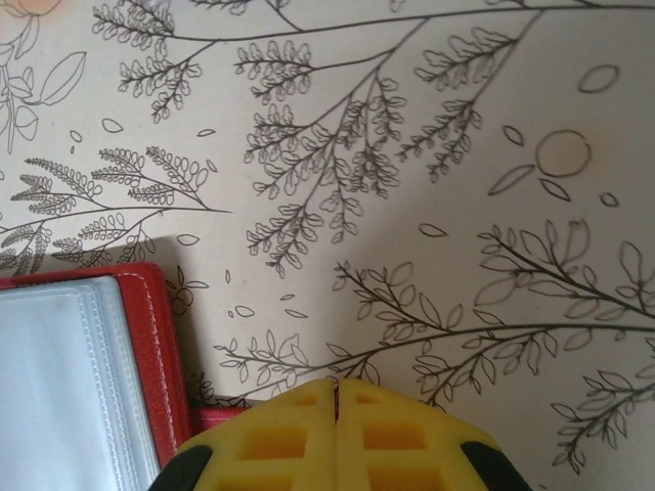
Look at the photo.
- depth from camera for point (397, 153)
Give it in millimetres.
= 83
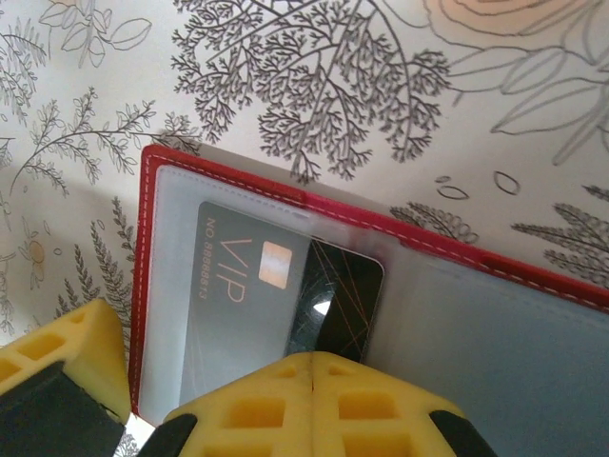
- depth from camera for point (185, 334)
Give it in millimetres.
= 123
